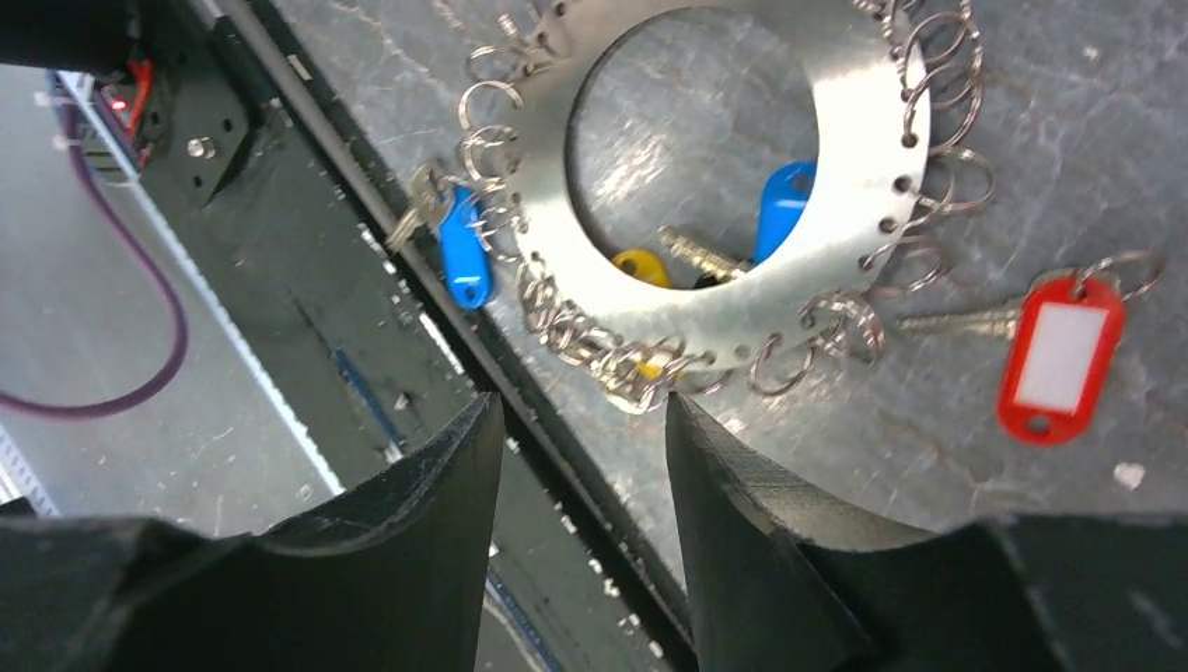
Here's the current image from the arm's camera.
To reach the blue tag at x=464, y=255, which way would the blue-tagged key at x=789, y=185 need to slide across the image, right or left?
Answer:
left
Looking at the blue tag, would the red-tagged key at x=1071, y=321 have to come closer to the camera or go farther from it to end up there?
Answer:
farther
Take the red-tagged key at x=1071, y=321 as the reference point: in the frame, is the blue-tagged key at x=789, y=185 up or down from it?
Answer:
up
Tell me whether the red-tagged key at x=1071, y=321 is left or right of the yellow key at x=636, y=262 in the image.
Answer:
right
